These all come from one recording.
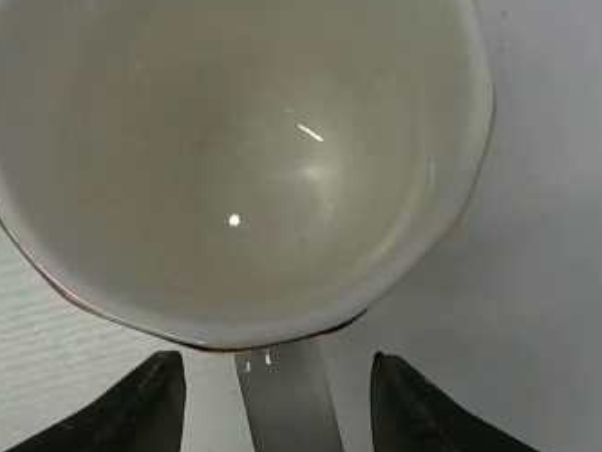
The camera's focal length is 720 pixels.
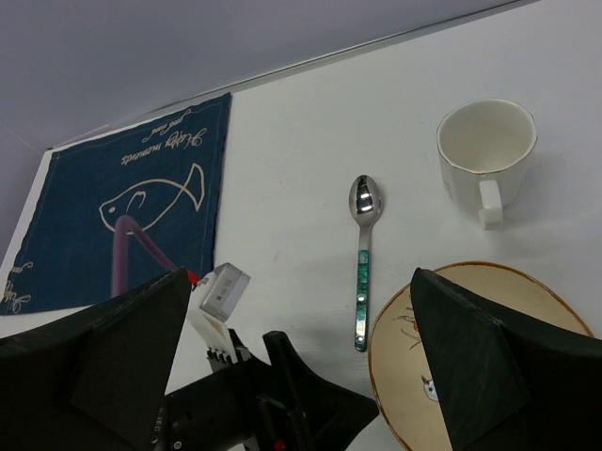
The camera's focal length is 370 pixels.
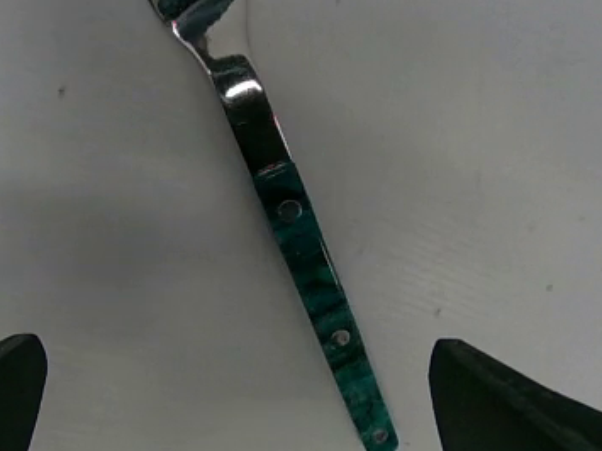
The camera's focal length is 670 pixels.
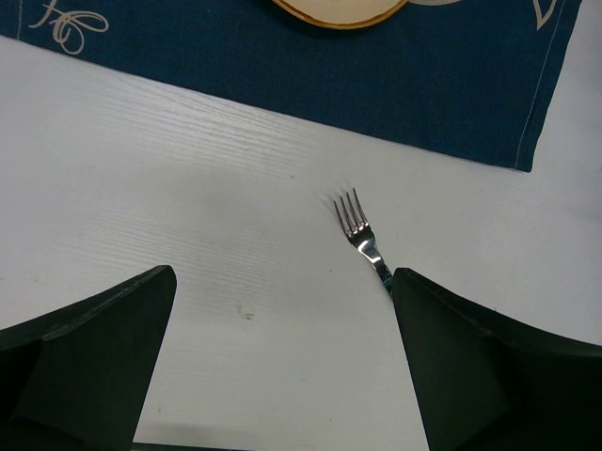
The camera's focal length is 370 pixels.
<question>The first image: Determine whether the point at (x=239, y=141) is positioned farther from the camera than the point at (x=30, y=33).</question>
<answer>Yes.</answer>
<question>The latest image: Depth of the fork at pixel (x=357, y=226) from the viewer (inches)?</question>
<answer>13.1</answer>
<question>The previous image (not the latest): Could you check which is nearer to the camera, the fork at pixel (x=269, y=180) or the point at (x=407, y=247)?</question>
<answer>fork at pixel (x=269, y=180)</answer>
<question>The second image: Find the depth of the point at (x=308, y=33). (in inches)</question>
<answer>23.9</answer>
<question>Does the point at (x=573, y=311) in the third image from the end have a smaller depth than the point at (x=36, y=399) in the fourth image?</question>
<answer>No.</answer>
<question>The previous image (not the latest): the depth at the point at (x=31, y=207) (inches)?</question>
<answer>6.5</answer>
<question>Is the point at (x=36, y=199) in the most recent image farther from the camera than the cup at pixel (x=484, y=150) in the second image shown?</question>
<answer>No.</answer>
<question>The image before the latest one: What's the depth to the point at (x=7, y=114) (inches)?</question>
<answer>6.1</answer>
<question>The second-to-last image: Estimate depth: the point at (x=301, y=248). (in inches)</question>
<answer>7.2</answer>
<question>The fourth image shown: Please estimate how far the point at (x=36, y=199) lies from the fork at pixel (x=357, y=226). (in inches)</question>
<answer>10.2</answer>
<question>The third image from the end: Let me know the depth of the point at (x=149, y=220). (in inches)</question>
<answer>24.2</answer>
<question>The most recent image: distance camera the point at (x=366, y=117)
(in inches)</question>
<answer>12.4</answer>
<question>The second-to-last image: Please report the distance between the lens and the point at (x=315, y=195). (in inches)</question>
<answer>7.3</answer>
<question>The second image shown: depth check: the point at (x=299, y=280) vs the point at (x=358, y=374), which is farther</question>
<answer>point at (x=299, y=280)</answer>
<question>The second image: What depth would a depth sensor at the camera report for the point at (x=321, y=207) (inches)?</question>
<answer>19.7</answer>
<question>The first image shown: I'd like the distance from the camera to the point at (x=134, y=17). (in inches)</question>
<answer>5.4</answer>
